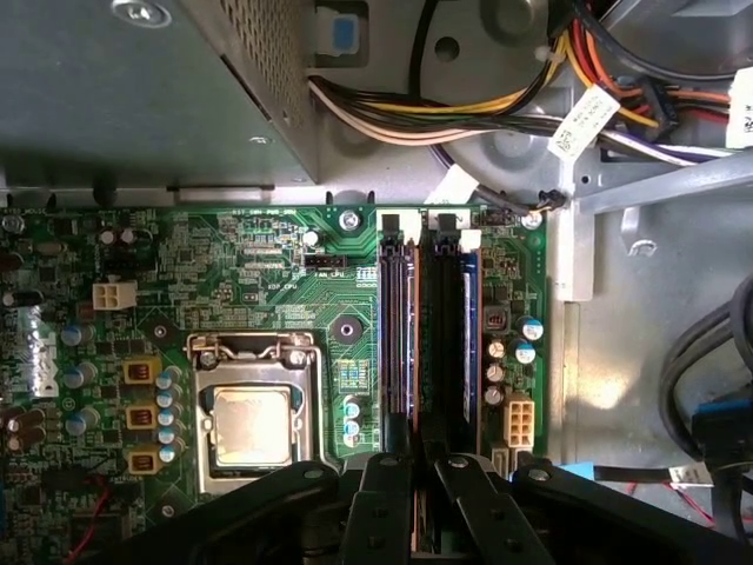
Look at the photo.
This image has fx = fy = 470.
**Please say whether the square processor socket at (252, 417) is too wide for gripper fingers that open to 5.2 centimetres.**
No

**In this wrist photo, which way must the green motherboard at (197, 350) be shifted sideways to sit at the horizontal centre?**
Right

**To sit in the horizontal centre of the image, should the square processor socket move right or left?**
Right

